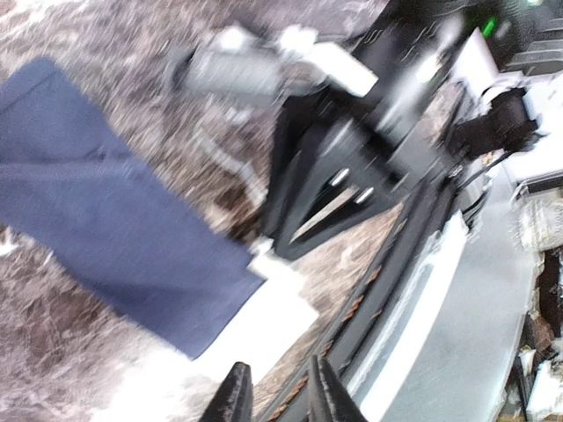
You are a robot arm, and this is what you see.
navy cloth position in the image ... [114, 228]
